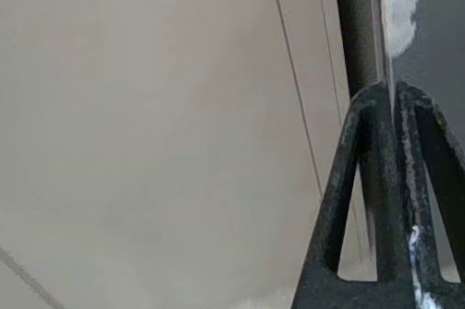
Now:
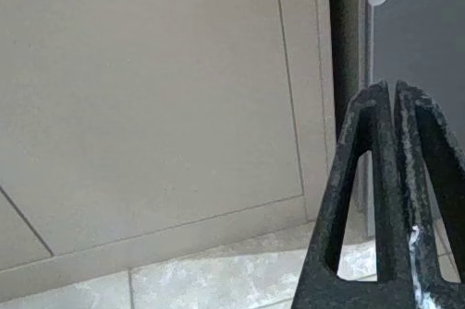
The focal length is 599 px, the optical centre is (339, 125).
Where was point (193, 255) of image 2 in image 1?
out of view
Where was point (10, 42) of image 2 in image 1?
[8, 127]
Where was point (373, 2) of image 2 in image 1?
[391, 51]
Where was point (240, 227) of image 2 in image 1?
[269, 279]
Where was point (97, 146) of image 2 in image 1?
[111, 217]
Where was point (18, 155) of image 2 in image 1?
[29, 235]
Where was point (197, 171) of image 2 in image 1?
[218, 230]
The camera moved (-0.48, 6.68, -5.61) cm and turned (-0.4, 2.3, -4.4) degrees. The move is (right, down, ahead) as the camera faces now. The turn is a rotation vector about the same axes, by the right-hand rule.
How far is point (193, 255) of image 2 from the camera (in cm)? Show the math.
Same point in image 1: out of view, so can't triangulate
Depth ≈ 117.4 cm
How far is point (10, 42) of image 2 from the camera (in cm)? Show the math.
Same point in image 1: (8, 127)
Lens distortion: small
Without the rotation = (8, 127) rotated by (0.4, -2.3, 4.4) degrees = (-23, 96)
Parallax in y = 96 - 42 = 54 px
Pixels from centre = 96 - 125 = -29 px
Depth = (focal length × move down - pixels from centre × move ahead) / parallax = (599 × 6.68 - (-29) × (-5.61)) / 54 = (4001.32 - 162.69) / 54 = 3838.63 / 54 = 71.1 cm
